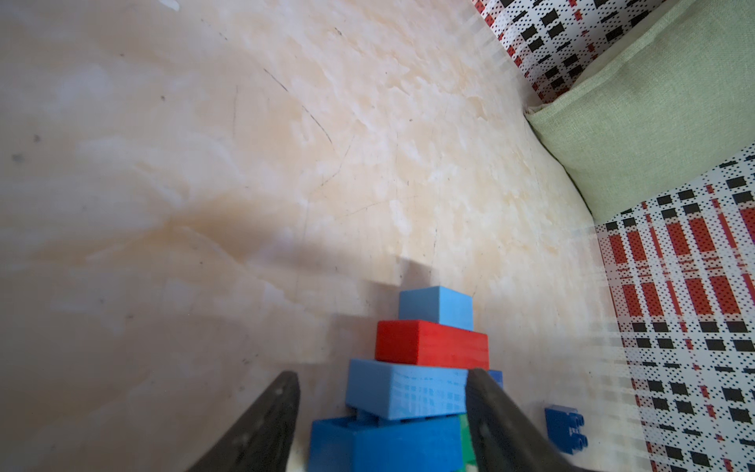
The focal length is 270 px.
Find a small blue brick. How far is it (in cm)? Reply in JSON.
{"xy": [439, 305], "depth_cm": 14.5}
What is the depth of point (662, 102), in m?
0.370
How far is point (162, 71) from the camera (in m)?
0.107
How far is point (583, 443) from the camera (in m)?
0.243
